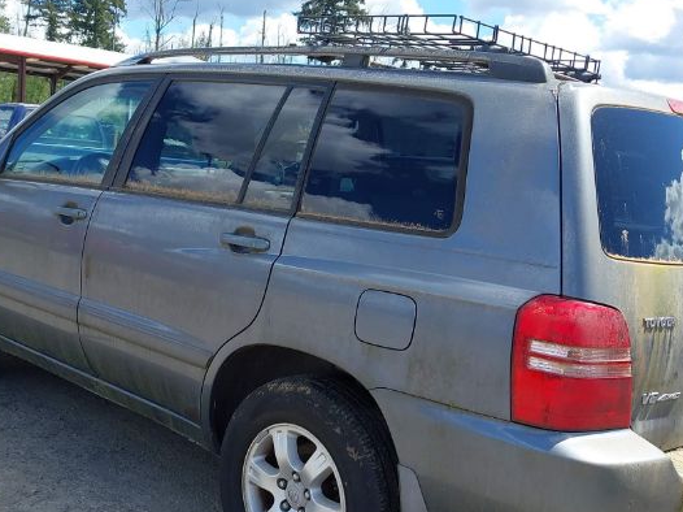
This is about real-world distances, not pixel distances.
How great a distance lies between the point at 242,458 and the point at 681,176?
183cm

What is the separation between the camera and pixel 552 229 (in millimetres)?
2602

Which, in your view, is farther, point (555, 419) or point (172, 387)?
point (172, 387)

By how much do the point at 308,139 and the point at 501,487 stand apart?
1464 millimetres

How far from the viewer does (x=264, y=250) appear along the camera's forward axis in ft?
10.5

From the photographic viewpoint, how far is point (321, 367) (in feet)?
10.3

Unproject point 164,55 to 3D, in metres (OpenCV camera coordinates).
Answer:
(-0.85, -0.96, 4.22)

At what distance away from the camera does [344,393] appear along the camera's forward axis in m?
2.98

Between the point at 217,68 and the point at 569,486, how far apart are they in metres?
2.31

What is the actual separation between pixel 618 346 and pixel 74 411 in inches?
132

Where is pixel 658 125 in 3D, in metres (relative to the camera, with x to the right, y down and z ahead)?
(1.08, -0.44, 3.04)

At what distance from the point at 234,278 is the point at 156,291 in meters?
0.47

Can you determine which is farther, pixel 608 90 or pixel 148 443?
pixel 148 443

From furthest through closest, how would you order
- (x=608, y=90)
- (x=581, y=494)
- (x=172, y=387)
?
(x=172, y=387) → (x=608, y=90) → (x=581, y=494)

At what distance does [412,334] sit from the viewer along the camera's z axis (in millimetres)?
2723

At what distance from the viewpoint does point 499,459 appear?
100 inches

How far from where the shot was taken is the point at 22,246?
4.28 metres

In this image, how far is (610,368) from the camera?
2.53 m

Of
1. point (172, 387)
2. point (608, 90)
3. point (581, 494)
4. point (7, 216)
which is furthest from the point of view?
point (7, 216)

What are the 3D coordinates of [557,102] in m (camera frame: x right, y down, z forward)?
(0.67, -0.48, 2.78)

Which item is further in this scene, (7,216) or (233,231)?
(7,216)

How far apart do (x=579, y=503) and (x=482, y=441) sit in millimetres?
317

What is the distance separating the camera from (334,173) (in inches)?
124
